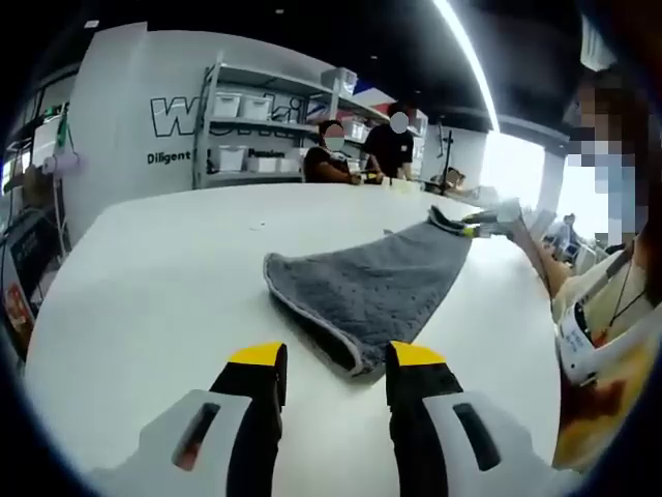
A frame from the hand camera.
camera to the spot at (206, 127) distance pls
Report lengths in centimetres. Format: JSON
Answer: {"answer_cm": 145.2}
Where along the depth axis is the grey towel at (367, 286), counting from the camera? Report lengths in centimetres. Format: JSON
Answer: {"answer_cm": 25.8}
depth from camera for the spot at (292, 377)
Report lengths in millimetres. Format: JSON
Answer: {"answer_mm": 145}
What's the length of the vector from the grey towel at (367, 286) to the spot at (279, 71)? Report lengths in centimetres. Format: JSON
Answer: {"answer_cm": 317.2}
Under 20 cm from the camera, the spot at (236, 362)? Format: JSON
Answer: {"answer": true}
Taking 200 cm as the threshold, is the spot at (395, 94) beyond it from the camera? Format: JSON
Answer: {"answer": true}
